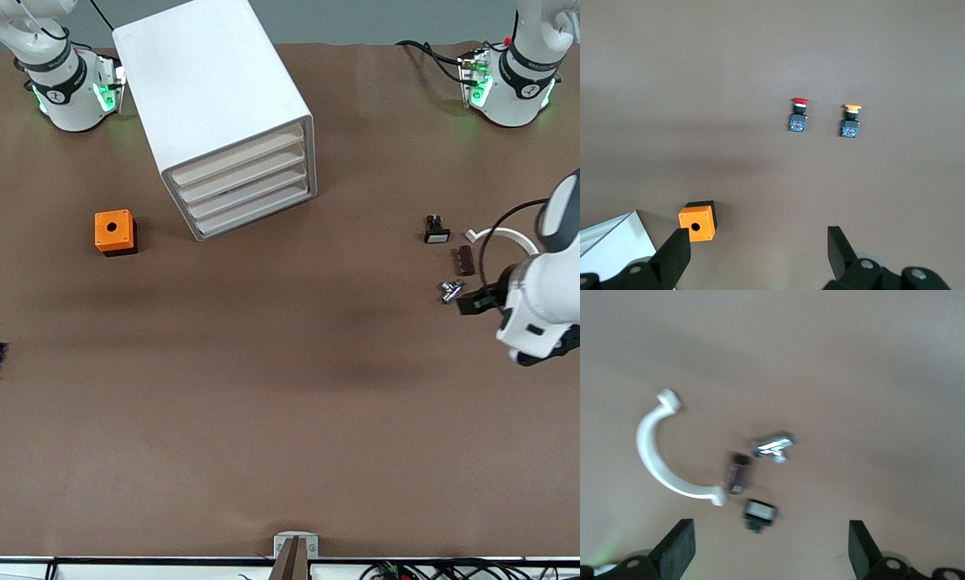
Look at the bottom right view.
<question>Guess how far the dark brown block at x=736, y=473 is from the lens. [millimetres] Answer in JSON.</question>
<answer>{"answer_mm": 399}</answer>
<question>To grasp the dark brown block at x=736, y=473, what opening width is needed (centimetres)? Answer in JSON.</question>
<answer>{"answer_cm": 3.0}</answer>
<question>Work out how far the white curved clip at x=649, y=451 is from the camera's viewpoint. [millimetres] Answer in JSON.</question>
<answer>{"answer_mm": 415}</answer>
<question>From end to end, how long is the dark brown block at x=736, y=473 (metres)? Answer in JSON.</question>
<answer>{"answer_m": 0.064}</answer>
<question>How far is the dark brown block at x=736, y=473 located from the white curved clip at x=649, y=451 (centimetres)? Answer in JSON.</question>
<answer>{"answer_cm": 14.8}</answer>
